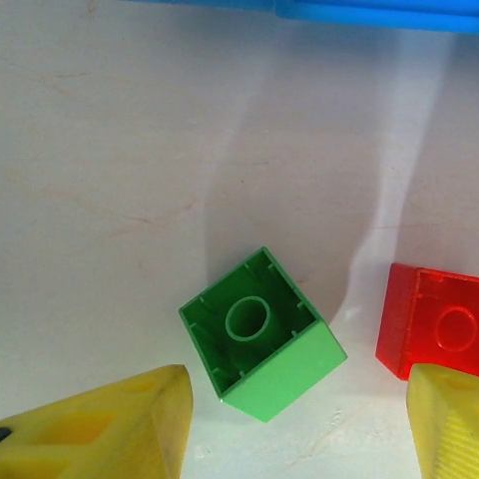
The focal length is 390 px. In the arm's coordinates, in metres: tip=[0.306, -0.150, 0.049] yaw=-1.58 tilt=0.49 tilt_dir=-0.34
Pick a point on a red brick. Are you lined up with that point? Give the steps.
Red brick: pixel (447, 323)
Where the gripper would land: (293, 372)
Offset right in the picture ~ 0.046 m
Offset up in the picture ~ 0.009 m
Picture right, in the arm's axes = (cos(yaw), sin(yaw)) = (cos(-1.58), sin(-1.58)) = (-0.009, -1.000)
Picture up, in the arm's axes = (-sin(yaw), cos(yaw)) = (1.000, -0.009)
Move = offset right * picture right + offset up * picture up = 0.046 * (-0.009, -1.000) + 0.009 * (1.000, -0.009) = (0.009, -0.046) m
Target = tip + move = (0.306, -0.150) + (0.009, -0.046) = (0.315, -0.196) m
Length of the move = sqrt(0.009**2 + (-0.046)**2) = 0.047 m
Lined up (within 0.02 m)? 0.047 >= 0.02, so no
